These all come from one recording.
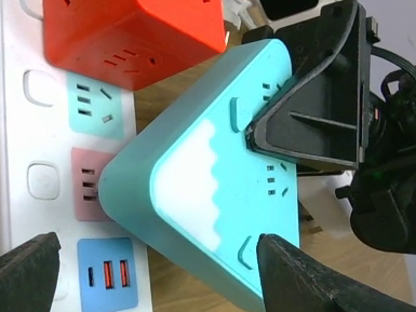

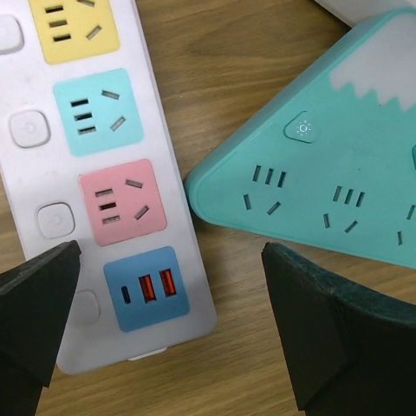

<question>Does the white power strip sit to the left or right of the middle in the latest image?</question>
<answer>Left.</answer>
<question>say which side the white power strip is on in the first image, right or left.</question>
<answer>Left.</answer>
